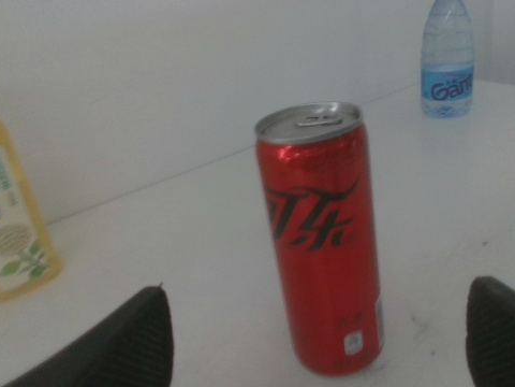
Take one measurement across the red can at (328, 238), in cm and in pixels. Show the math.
Physical span ~ 5.3 cm
Edges: (273, 245), (375, 234)
Span in the image = sqrt((375 - 273)**2 + (245 - 234)**2) = 103 px
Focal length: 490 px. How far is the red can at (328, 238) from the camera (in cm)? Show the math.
Depth = focal length * physical span / span in the image = 490 * 5.3 / 103 = 25.2 cm
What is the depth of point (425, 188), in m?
0.473
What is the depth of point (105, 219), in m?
0.514
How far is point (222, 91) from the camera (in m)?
0.582
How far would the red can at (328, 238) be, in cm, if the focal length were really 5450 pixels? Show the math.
Depth = focal length * physical span / span in the image = 5450 * 5.3 / 103 = 280.4 cm
